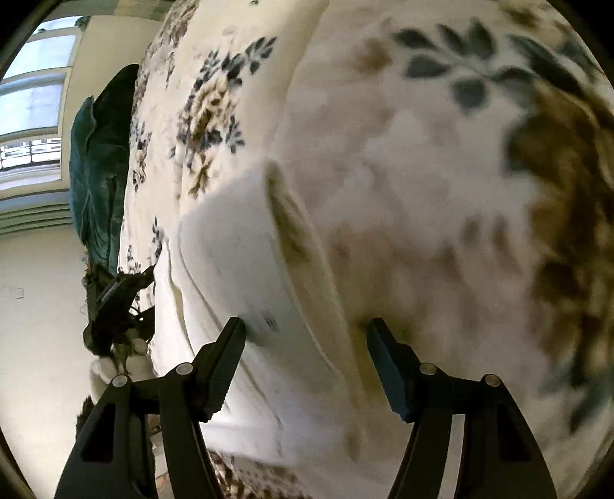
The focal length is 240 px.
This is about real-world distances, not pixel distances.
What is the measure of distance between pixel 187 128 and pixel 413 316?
12.88 inches

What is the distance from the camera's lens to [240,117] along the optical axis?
17.6 centimetres

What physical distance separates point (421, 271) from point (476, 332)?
0.136 feet

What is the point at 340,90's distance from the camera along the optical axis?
0.367ft

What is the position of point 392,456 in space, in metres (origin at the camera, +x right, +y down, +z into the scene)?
(0.056, 0.126, 0.106)

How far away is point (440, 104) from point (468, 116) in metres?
0.015

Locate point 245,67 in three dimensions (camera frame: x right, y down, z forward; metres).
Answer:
(-0.057, -0.186, 0.168)

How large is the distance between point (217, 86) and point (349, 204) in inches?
8.73

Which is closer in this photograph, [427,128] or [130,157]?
[427,128]

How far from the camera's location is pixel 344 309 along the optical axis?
0.128 m

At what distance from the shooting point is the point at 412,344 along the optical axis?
10.7cm

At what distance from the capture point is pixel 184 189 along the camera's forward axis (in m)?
0.267

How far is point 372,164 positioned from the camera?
10.9 centimetres

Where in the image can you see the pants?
(238, 261)

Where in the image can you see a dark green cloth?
(100, 161)

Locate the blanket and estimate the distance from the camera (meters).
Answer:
(422,230), 0.100 meters

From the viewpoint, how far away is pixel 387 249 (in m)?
0.112

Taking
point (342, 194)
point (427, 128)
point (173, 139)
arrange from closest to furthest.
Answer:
1. point (427, 128)
2. point (342, 194)
3. point (173, 139)

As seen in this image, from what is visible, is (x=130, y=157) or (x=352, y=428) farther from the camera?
(x=130, y=157)

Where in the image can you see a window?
[31, 115]

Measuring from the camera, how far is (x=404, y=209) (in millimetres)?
103
